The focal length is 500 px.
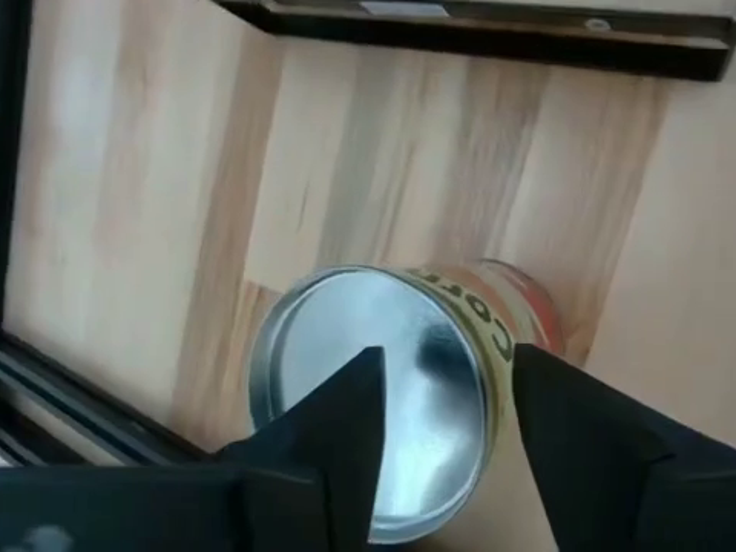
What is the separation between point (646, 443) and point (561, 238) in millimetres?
147

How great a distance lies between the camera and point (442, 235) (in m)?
0.222

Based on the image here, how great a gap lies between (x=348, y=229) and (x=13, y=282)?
298 millimetres

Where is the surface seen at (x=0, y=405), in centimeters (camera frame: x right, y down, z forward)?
(-27.6, 9.8, 38.8)

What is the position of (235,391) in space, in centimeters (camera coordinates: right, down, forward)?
(-7.5, 6.6, 28.5)

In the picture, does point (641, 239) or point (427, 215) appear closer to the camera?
point (641, 239)

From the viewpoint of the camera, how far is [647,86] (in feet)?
0.591

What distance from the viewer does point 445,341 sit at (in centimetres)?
11.9

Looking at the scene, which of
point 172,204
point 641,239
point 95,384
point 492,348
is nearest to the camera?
point 492,348

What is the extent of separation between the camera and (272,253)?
0.886 ft

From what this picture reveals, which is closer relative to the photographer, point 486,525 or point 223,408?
point 486,525

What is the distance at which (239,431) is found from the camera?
0.934ft

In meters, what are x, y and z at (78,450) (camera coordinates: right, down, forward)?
(-0.198, 0.120, 0.350)

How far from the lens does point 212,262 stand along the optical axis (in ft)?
0.955

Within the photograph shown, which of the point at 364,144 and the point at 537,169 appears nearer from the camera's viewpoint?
the point at 537,169

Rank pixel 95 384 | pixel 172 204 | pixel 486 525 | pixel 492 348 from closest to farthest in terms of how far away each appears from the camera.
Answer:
pixel 492 348 < pixel 486 525 < pixel 172 204 < pixel 95 384

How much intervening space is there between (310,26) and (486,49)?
0.088 meters

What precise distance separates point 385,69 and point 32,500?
9.00 inches

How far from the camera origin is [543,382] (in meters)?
0.085

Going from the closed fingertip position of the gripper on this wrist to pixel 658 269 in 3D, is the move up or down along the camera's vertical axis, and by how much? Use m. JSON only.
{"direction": "up", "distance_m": 0.023}

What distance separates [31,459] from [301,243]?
0.265 m

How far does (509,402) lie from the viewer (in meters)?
0.123

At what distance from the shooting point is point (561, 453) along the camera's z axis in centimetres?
7.9

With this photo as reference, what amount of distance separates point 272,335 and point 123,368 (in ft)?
0.791

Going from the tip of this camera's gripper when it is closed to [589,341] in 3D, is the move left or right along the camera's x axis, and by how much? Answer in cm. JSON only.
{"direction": "right", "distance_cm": 7.1}

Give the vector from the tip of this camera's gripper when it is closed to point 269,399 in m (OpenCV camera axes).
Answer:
(-0.045, 0.014, 0.031)

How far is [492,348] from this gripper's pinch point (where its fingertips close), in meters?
0.020
